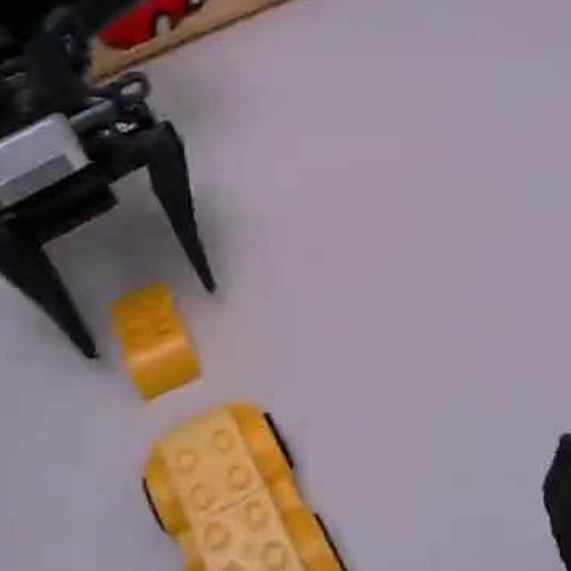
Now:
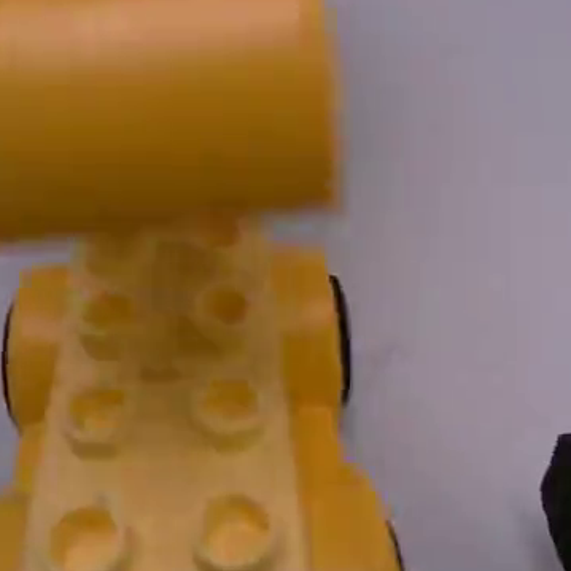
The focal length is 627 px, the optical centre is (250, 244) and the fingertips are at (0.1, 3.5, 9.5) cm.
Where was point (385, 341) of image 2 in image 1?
[302, 417]
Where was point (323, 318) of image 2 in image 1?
[268, 444]
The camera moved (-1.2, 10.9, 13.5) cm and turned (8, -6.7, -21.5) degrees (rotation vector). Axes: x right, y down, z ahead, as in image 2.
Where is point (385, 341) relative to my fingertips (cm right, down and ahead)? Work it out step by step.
Match in image 1: (302, 417)
Lens distortion: small
Corrected for the turn = (302, 417) rotated by (-8, 6.7, 21.5) degrees = (291, 538)
Shift in y = 538 - 341 = 197 px
Pixels from centre = 538 - 244 = 294 px
Depth = (focal length × move down - pixels from centre × move ahead) / shift = (627 × 10.9 - 294 × 13.5) / 197 = (6834.3 - 3969) / 197 = 2865.3 / 197 = 14.5 cm
Right of the camera = (x - centre x) × depth / focal length = (385 - 250) × 14.5 / 627 = 3.1 cm
Down from the camera = (y - centre y) × depth / focal length = (341 - 244) × 14.5 / 627 = 2.2 cm
Offset = (right, down, depth) - fingertips = (3.1, 2.2, 14.5) - (0.1, 3.5, 9.5) = (3.0, -1.3, 5.0) cm
Between the fingers? no
